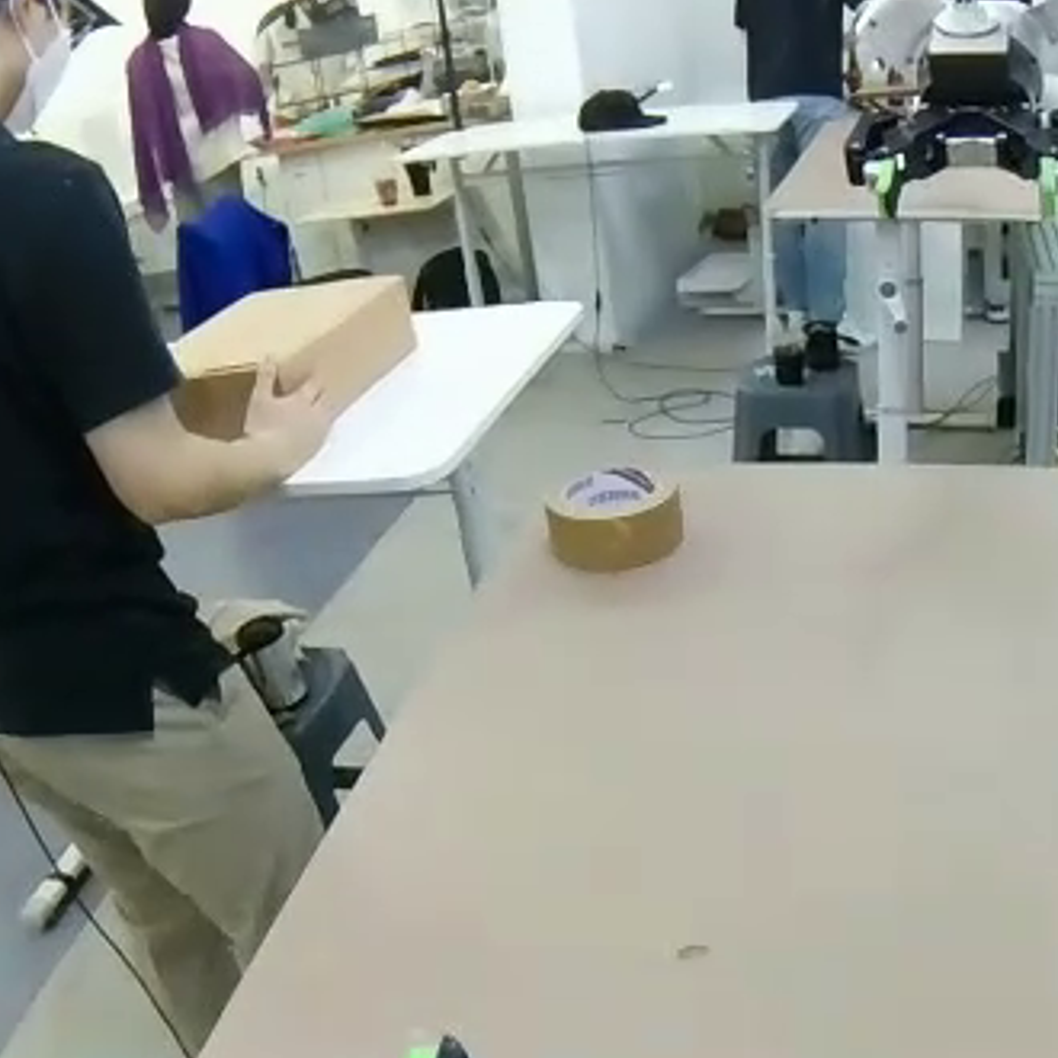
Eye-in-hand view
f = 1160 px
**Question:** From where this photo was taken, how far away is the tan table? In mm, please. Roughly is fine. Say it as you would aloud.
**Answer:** Six hundred sixty millimetres.

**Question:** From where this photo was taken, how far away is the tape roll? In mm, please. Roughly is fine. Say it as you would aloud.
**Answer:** Nine hundred six millimetres.

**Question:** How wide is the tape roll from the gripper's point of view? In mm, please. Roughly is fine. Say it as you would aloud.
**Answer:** One hundred nine millimetres.

